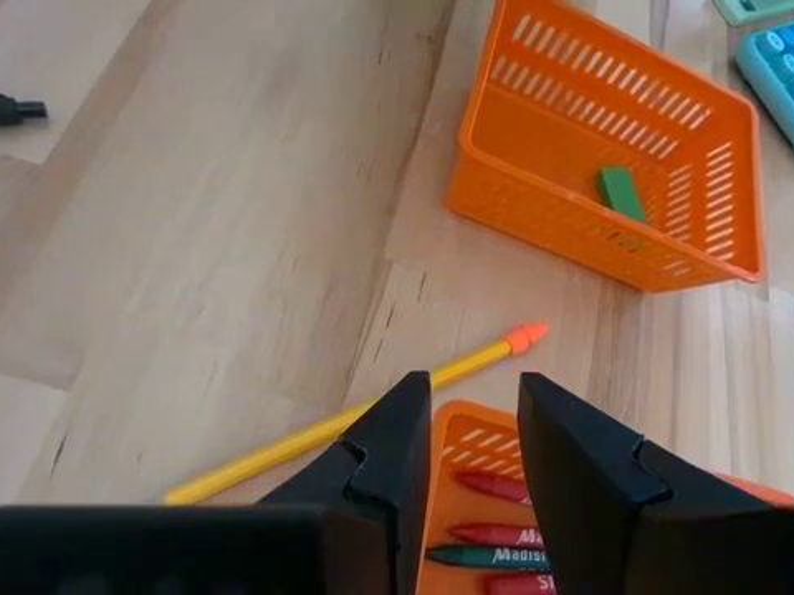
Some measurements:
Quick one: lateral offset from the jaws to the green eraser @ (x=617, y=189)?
3.7 inches to the right
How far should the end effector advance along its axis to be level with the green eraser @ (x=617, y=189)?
8.1 inches
